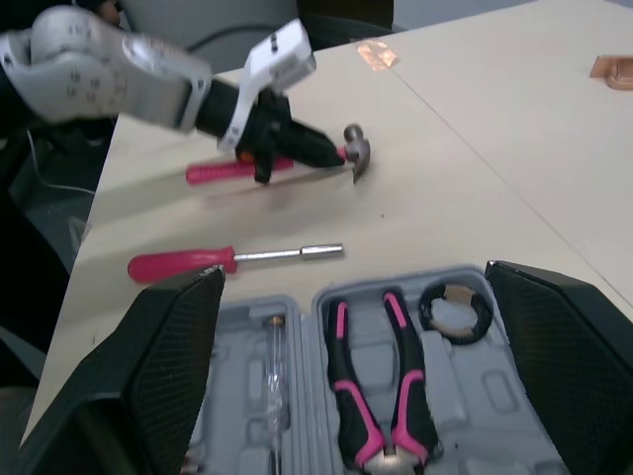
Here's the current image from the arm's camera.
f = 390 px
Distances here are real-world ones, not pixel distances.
point-to-point distance the point at column 438, row 108–the point at column 403, row 203 - 0.193 m
spatial distance the point at column 281, row 287 to the point at column 267, row 88 - 0.161 m
the point at column 98, row 103 observed depth - 0.277 m
the point at column 281, row 287 camera depth - 0.303 m
